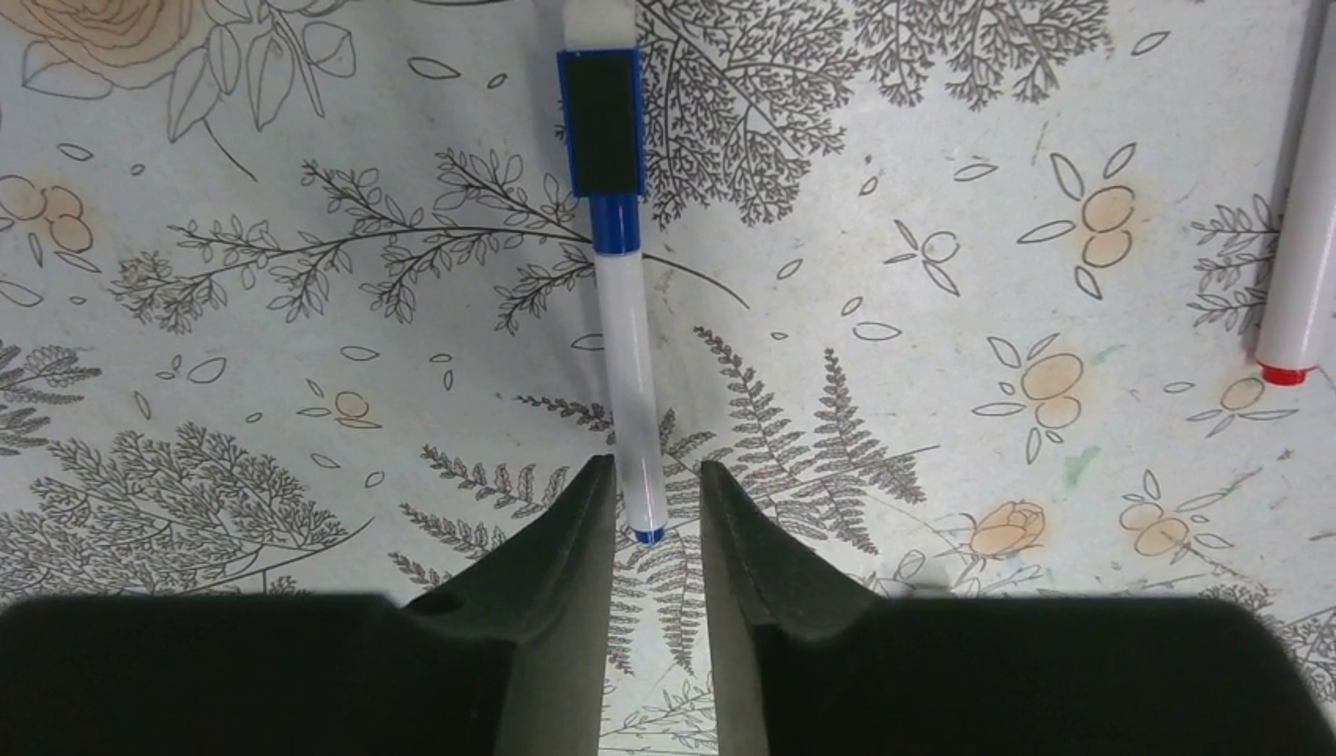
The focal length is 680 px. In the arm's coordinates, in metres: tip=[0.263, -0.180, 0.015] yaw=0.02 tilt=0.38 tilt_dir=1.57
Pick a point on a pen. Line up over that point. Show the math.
Pen: pixel (601, 55)
Spot straight below the gripper: (661, 461)
Gap right in the image ≈ -0.009 m
Gap up in the image ≈ 0.082 m
Image right, in the arm's axes = (cos(yaw), sin(yaw)) = (cos(0.02), sin(0.02)) = (1.000, 0.020)
Image up, in the arm's axes = (-sin(yaw), cos(yaw)) = (-0.020, 1.000)
Move = gap right × image right + gap up × image up = -0.009 × (1.000, 0.020) + 0.082 × (-0.020, 1.000) = (-0.011, 0.082) m
Target = tip + move = (0.263, -0.180) + (-0.011, 0.082) = (0.252, -0.098) m
Length of the move = √((-0.011)² + 0.082²) = 0.083 m
Lined up before the move (within 0.02 m)? 0.083 ≥ 0.02, so no
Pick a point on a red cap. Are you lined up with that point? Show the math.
Red cap: pixel (1278, 377)
Spot straight below the gripper: (661, 461)
Gap right in the image ≈ 0.125 m
Gap up in the image ≈ 0.023 m
Image right, in the arm's axes = (cos(yaw), sin(yaw)) = (cos(0.02), sin(0.02)) = (1.000, 0.020)
Image up, in the arm's axes = (-sin(yaw), cos(yaw)) = (-0.020, 1.000)
Move = gap right × image right + gap up × image up = 0.125 × (1.000, 0.020) + 0.023 × (-0.020, 1.000) = (0.125, 0.025) m
Target = tip + move = (0.263, -0.180) + (0.125, 0.025) = (0.388, -0.155) m
Length of the move = √(0.125² + 0.025²) = 0.127 m
Lined up (within 0.02 m)? 0.127 ≥ 0.02, so no
